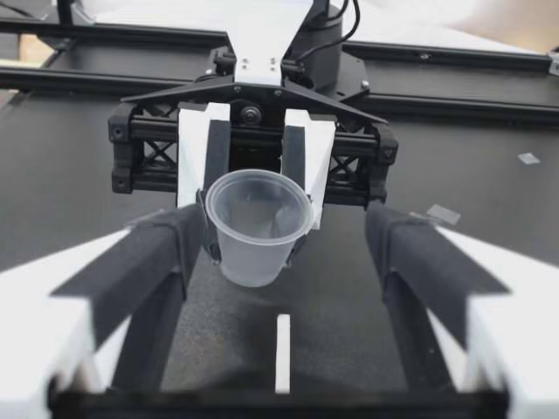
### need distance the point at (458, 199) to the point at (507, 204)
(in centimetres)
5 centimetres

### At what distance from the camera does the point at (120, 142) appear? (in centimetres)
30 centimetres

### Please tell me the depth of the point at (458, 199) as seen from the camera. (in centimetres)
54 centimetres

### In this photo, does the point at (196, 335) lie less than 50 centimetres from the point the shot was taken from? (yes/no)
yes

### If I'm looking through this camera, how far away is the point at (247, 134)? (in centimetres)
30 centimetres

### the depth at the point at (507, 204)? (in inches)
21 inches

